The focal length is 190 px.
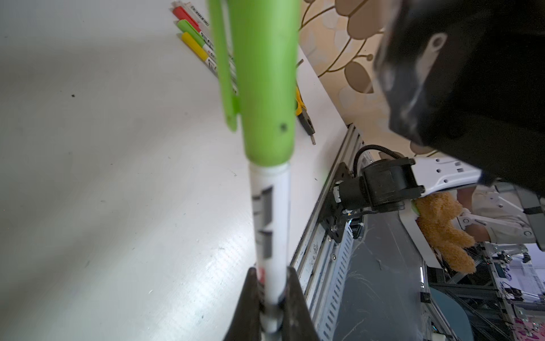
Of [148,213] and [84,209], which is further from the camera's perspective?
[148,213]

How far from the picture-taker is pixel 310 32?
0.575 meters

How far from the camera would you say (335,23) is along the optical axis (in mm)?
536

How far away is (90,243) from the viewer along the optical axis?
0.161 m

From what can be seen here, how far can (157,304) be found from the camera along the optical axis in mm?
179

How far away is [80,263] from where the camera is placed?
154 mm

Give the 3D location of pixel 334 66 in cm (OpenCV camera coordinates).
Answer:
(19.4, -30.1, 59.0)

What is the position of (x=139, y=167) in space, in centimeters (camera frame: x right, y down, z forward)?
(-14.0, -0.3, 20.0)

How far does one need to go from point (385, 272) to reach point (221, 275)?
1.498 feet

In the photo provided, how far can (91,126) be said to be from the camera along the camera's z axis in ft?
0.603

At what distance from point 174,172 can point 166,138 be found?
40mm

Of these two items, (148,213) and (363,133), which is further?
(363,133)

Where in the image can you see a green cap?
[265,88]

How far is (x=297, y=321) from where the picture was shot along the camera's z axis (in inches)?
2.42

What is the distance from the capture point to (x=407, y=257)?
0.614 meters

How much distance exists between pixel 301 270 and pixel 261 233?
0.295 m

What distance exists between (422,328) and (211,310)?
2.145 ft

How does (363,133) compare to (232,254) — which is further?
(363,133)
